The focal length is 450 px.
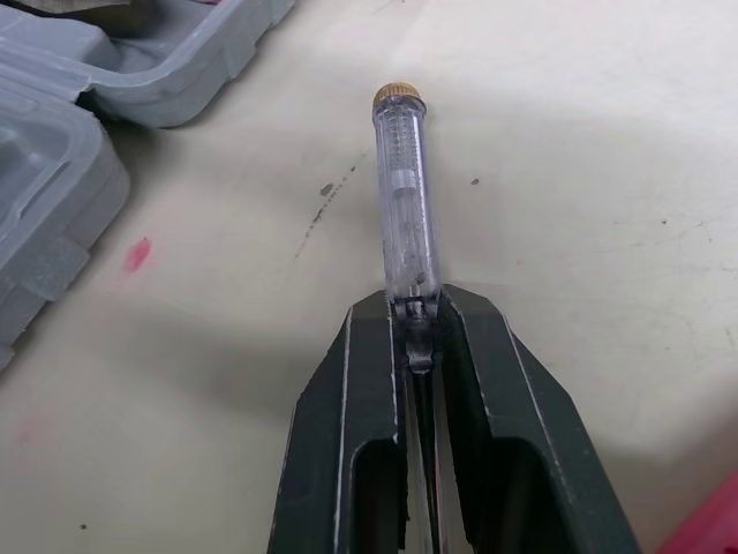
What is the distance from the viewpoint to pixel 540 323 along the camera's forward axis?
9.6 centimetres

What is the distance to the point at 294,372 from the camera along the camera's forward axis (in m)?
0.098

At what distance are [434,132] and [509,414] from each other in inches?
3.22

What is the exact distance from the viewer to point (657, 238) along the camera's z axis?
10.2cm

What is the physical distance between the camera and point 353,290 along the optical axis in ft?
0.341

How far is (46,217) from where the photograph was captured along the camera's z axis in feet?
0.306

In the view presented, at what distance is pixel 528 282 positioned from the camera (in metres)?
0.100

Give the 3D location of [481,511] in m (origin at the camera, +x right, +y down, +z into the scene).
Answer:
(0.016, 0.033, 0.063)

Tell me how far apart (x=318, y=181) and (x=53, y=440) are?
84 mm

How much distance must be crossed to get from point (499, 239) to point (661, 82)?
0.068 m

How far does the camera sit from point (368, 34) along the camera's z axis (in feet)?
0.449

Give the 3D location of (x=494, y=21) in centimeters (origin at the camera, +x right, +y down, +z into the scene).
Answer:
(3.8, -7.8, 13.5)

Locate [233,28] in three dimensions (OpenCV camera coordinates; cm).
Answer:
(-3.6, -6.6, 11.8)

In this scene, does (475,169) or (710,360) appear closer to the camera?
(710,360)

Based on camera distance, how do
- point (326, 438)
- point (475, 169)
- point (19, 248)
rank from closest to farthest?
point (326, 438) < point (19, 248) < point (475, 169)

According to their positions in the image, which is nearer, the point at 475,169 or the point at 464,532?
the point at 464,532

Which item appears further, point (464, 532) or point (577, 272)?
point (577, 272)

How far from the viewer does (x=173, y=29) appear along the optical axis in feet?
0.440

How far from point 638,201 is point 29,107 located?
149 mm

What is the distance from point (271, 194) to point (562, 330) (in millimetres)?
77

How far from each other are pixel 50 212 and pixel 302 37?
0.089 m

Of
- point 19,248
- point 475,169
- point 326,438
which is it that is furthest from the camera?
point 475,169

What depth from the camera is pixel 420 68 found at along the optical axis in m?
0.129
